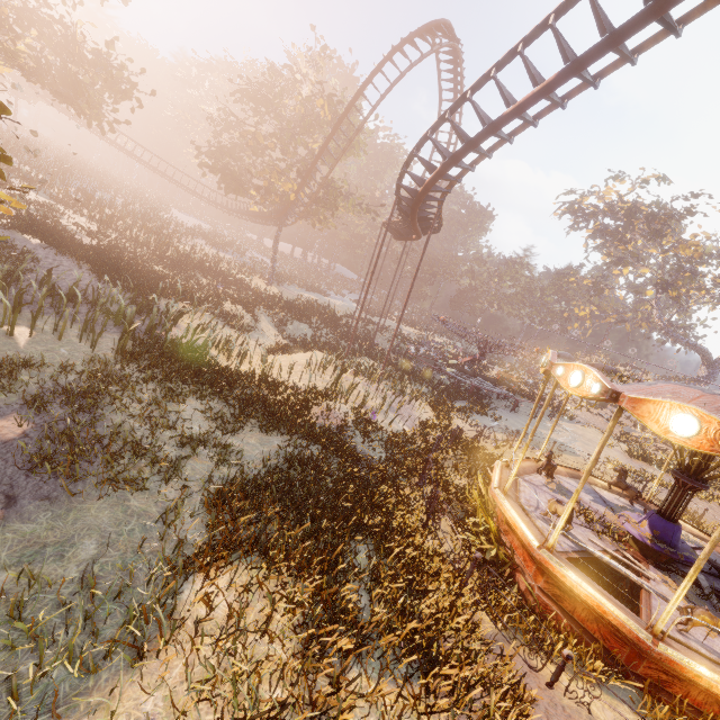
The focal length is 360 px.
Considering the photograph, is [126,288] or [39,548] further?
[126,288]

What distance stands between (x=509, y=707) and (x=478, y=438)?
12.4 metres

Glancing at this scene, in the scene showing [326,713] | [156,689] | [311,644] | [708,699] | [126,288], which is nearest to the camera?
[156,689]

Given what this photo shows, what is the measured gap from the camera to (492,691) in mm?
4637

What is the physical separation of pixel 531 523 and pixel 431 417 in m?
9.81

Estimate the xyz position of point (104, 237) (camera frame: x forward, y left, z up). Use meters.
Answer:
(22.20, 15.79, 7.53)

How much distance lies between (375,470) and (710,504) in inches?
744

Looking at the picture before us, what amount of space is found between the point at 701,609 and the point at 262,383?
39.3 feet

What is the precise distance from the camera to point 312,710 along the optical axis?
12.0ft

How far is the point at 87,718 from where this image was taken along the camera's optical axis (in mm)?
3107

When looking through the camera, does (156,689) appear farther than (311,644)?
No

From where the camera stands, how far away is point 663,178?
3772cm

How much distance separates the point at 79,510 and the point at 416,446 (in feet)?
36.6

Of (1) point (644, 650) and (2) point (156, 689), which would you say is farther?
(1) point (644, 650)

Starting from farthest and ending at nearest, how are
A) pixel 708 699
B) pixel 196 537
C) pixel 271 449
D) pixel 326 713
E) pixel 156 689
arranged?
1. pixel 271 449
2. pixel 708 699
3. pixel 196 537
4. pixel 326 713
5. pixel 156 689

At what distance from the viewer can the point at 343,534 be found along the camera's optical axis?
743 centimetres

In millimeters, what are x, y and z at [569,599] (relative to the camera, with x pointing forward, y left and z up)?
(7242, -4221, -4809)

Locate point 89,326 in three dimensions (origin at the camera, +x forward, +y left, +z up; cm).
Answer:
(1082, 813, 100)

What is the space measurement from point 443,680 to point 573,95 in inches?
570

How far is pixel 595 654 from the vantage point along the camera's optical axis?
268 inches

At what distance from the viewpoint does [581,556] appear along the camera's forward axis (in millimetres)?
7965

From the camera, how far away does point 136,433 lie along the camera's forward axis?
23.4 feet

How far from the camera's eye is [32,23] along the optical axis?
15438mm
